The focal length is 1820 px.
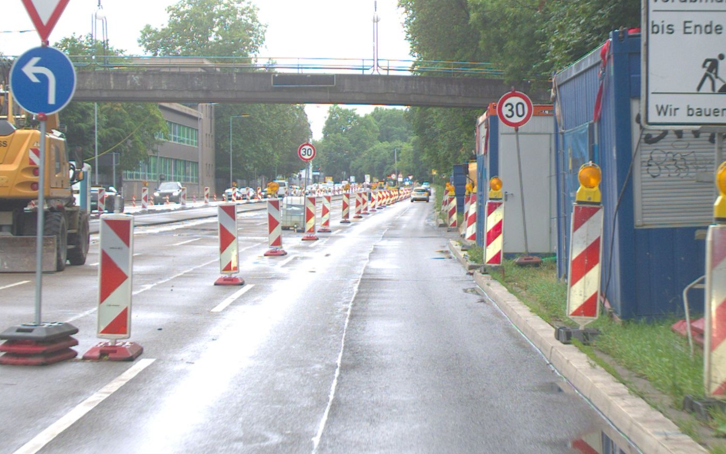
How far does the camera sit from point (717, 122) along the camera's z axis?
14.7 meters

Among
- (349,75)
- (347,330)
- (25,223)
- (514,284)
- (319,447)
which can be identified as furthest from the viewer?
(349,75)

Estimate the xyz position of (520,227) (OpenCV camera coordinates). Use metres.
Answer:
(2.55, 0.00, 29.56)

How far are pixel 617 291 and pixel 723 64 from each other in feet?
14.2

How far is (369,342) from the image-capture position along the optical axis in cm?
1793

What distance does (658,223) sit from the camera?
17150mm

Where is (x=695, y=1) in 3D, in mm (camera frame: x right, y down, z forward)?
(2696, -1807, 14720)

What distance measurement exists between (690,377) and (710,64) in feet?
10.8

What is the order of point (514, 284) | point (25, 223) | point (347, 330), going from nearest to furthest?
point (347, 330) → point (514, 284) → point (25, 223)

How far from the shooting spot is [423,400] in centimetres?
1330

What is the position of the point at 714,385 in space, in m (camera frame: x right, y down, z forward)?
(2.41, 1.08, 12.47)

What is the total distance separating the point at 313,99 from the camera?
5989cm

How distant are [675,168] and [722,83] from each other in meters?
2.53

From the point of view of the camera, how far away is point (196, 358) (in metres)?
16.1

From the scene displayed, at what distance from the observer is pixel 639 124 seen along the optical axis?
17134 mm

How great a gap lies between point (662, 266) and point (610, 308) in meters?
0.99

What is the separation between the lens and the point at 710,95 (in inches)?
578

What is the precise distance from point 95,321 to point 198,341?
7.81 ft

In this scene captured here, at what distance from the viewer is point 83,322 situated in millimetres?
19758

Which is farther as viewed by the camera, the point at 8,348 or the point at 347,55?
the point at 347,55

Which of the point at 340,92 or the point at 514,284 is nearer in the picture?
the point at 514,284

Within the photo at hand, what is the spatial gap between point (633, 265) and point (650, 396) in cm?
517
